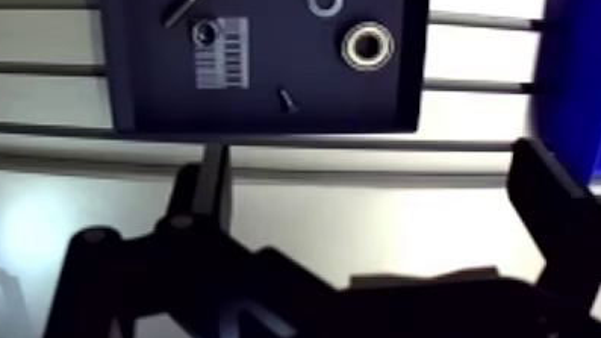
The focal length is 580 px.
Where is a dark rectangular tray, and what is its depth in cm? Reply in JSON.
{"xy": [350, 102], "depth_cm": 40.9}
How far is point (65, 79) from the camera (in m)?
0.40
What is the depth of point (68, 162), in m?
0.43
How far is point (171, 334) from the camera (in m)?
0.50
